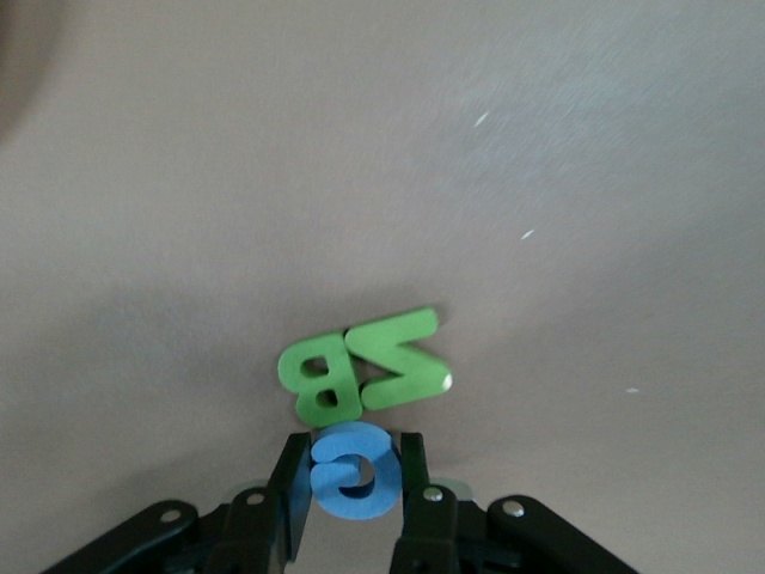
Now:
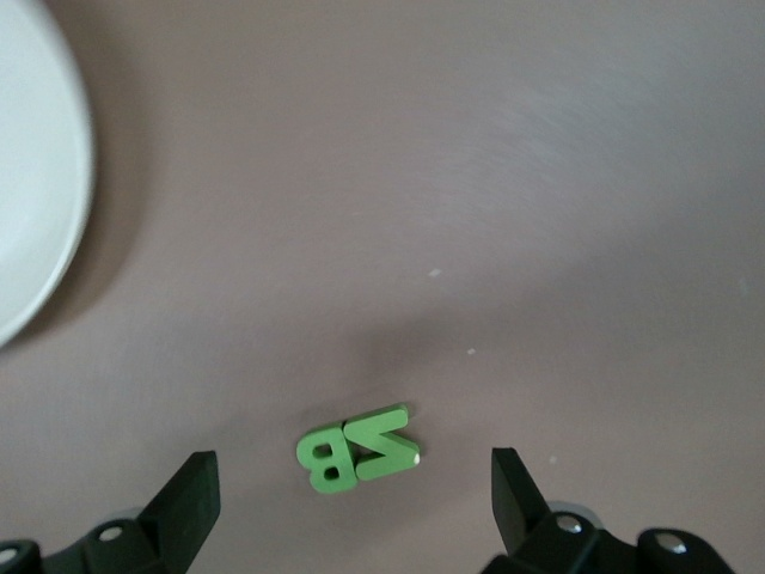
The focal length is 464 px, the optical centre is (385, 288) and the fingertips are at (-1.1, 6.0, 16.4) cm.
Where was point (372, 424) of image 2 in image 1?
[386, 331]
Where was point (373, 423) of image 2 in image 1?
[388, 330]
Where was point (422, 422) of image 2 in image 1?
[456, 333]
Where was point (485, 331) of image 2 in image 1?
[548, 207]
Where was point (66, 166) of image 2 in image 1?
out of view
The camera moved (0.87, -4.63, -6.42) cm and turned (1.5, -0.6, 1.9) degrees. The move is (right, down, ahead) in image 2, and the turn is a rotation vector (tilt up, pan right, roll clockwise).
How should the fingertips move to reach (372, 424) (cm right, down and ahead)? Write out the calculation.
In image 1: (386, 331)
Lens distortion: small
With the camera's turn undone = (386, 331) rotated by (-1.5, 0.6, -1.9) degrees = (392, 343)
Shift in y = 343 - 424 = -81 px
Pixels from centre = 343 - 288 = 55 px
Depth = (focal length * move down - pixels from centre * move ahead) / shift = (464 * (-4.63) - 55 * (-6.42)) / (-81) = (-2148.32 - (-353.1)) / (-81) = -1795.22 / (-81) = 22.2 cm
Right of the camera = (x - centre x) * depth / focal length = (372 - 385) * 22.2 / 464 = -0.6 cm
Down from the camera = (y - centre y) * depth / focal length = (424 - 288) * 22.2 / 464 = 6.5 cm
Offset = (right, down, depth) - fingertips = (-0.6, 6.5, 22.2) - (-1.1, 6.0, 16.4) = (0.5, 0.5, 5.8) cm
Would the fingertips close on that exact spot? no
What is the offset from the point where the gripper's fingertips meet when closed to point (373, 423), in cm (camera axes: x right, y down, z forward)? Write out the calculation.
In image 1: (388, 330)
Lens distortion: small
With the camera's turn undone = (388, 330) rotated by (-1.5, 0.6, -1.9) degrees = (394, 342)
Shift in y = 342 - 423 = -81 px
Pixels from centre = 342 - 288 = 54 px
Depth = (focal length * move down - pixels from centre * move ahead) / shift = (464 * (-4.63) - 54 * (-6.42)) / (-81) = (-2148.32 - (-346.68)) / (-81) = -1801.64 / (-81) = 22.2 cm
Right of the camera = (x - centre x) * depth / focal length = (373 - 385) * 22.2 / 464 = -0.6 cm
Down from the camera = (y - centre y) * depth / focal length = (423 - 288) * 22.2 / 464 = 6.5 cm
Offset = (right, down, depth) - fingertips = (-0.6, 6.5, 22.2) - (-1.1, 6.0, 16.4) = (0.5, 0.5, 5.8) cm
Would the fingertips close on that exact spot? no
